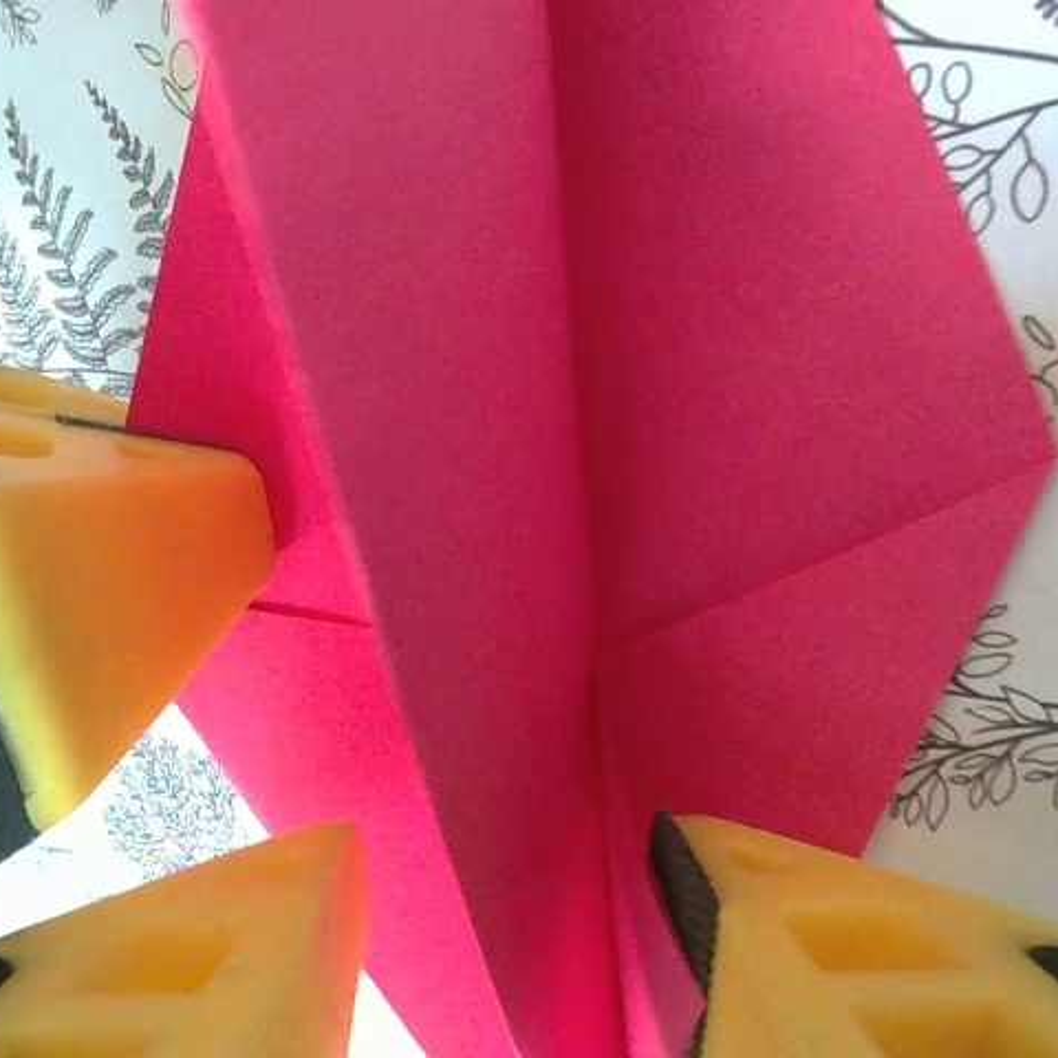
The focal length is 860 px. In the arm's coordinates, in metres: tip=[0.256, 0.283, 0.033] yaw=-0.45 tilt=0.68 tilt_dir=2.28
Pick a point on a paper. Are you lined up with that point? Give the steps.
Paper: at (635, 457)
Spot straight below the gripper: (563, 818)
Error right in the image ~ 0.007 m
Error up in the image ~ 0.042 m
Image right, in the arm's axes = (cos(yaw), sin(yaw)) = (cos(-0.45), sin(-0.45)) = (0.900, -0.435)
Image up, in the arm's axes = (-sin(yaw), cos(yaw)) = (0.435, 0.900)
Move = error right * image right + error up * image up = 0.007 * (0.900, -0.435) + 0.042 * (0.435, 0.900) = (0.025, 0.035) m
Goal = tip + move = (0.256, 0.283) + (0.025, 0.035) = (0.281, 0.318) m
Distance to move = sqrt(0.025**2 + 0.035**2) = 0.043 m
Lined up (within 0.02 m)? 0.043 >= 0.02, so no
